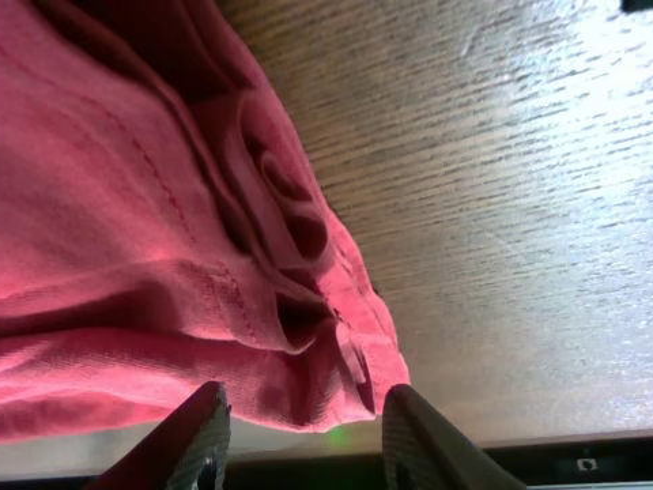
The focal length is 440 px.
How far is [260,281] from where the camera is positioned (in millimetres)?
99

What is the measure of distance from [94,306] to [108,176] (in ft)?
0.162

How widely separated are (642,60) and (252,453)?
0.276 meters

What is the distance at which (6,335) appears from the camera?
12.3cm

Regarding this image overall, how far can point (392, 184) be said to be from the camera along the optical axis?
9.3 centimetres

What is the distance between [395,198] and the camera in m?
0.096

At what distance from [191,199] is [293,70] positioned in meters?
0.031

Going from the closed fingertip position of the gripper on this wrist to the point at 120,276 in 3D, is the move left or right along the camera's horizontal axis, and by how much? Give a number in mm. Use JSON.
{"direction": "left", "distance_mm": 45}

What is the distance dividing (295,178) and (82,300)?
0.070 m

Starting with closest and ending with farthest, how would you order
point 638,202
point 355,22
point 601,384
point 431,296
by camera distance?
point 355,22 → point 638,202 → point 431,296 → point 601,384

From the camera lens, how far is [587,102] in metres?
0.078

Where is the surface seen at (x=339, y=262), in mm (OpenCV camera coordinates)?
(3, 4, 103)

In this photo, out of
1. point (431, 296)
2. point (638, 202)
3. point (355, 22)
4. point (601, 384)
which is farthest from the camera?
point (601, 384)

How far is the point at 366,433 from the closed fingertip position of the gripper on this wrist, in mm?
160

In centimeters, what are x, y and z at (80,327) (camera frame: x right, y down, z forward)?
(-7.0, 2.3, 12.1)

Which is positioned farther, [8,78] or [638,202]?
[638,202]

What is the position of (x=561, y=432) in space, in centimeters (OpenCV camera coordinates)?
(12.2, 9.7, 23.4)

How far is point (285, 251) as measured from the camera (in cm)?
9.5

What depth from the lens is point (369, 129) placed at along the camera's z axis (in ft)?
0.268

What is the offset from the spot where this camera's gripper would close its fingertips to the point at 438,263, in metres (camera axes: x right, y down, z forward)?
(0.034, -0.030, 0.020)

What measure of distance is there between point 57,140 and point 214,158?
0.028 meters

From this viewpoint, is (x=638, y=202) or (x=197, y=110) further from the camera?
(x=638, y=202)

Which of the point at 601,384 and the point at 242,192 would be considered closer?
the point at 242,192

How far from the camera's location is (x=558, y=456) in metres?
0.256

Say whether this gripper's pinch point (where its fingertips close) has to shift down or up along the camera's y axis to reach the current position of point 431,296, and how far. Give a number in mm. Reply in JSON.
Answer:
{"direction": "up", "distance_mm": 20}

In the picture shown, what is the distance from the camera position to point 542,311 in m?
0.135

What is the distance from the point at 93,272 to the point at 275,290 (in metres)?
0.045
